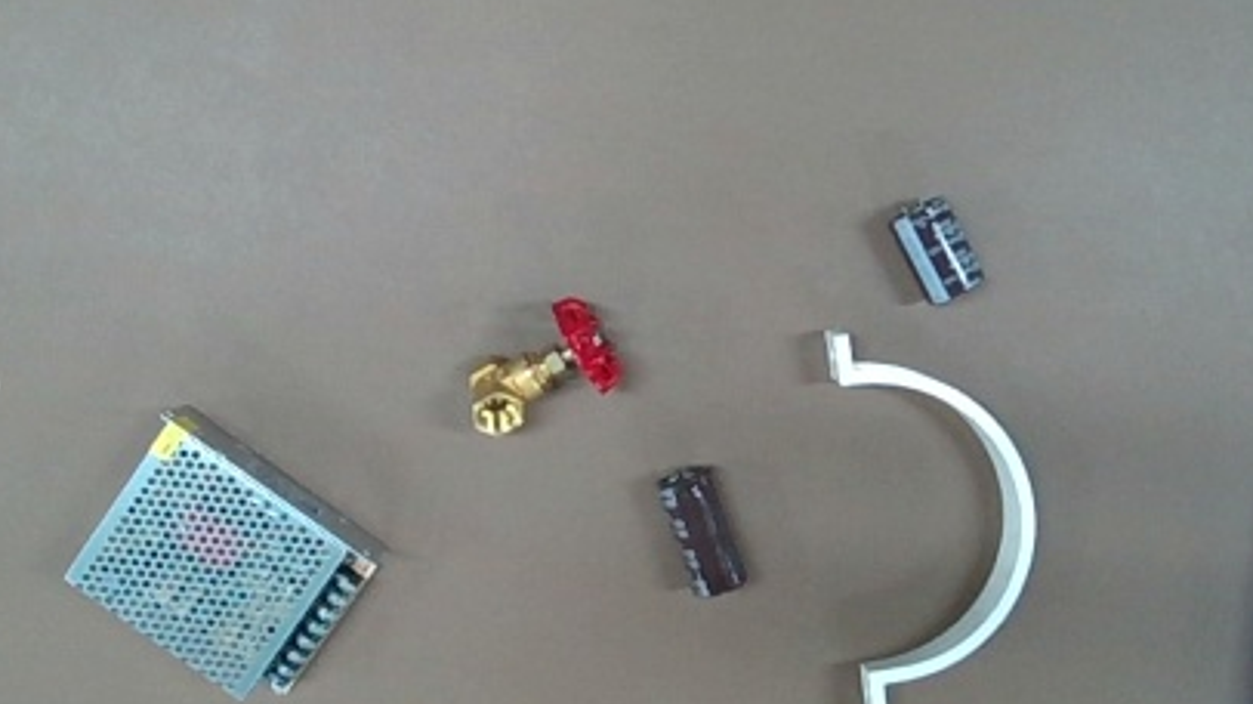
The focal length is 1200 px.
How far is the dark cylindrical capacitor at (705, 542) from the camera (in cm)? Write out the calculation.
True span ≈ 6.7 cm
Opposite edges: (681, 467), (721, 590)
Apparent span = √((721 − 681)² + (590 − 467)²) = 129 px
Depth = focal length × true span ÷ apparent span = 1200 × 6.7 ÷ 129 = 62.3 cm
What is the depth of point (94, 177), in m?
0.614
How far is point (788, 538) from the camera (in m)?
0.625
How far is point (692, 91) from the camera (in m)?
0.602
